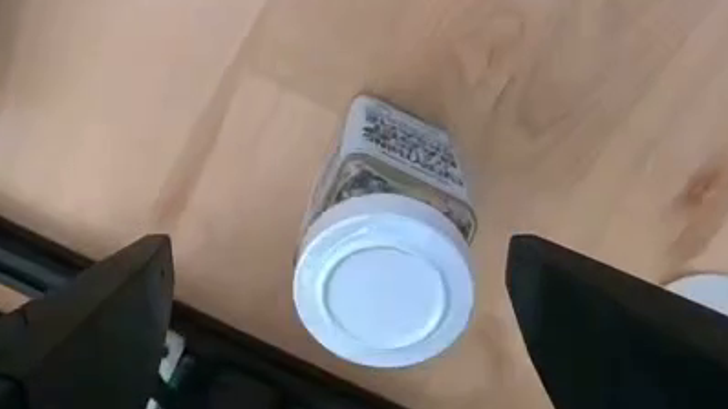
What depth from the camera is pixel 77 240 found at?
0.876 ft

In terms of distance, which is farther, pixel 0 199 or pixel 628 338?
pixel 0 199

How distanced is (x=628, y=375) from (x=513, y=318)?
200 mm

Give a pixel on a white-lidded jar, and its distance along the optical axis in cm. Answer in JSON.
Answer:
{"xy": [388, 272], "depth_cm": 14.8}

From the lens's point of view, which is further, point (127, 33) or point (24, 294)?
point (24, 294)

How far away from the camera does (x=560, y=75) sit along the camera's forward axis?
0.231 metres

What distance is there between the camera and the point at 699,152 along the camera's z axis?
0.243m

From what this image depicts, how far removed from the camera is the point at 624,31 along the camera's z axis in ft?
0.736

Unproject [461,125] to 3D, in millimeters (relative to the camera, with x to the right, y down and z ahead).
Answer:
(38, -32, 240)

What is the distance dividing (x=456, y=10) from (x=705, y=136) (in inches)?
4.17

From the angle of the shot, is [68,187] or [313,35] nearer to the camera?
[313,35]

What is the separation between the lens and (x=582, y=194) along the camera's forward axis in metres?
0.251

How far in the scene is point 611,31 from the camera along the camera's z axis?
0.224 meters

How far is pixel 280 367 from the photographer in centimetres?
28.1

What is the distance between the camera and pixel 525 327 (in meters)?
0.106

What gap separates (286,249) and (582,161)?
12.7cm

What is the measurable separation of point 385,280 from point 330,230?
1.8 centimetres

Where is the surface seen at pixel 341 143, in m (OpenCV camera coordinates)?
(-0.008, -0.020, 0.195)
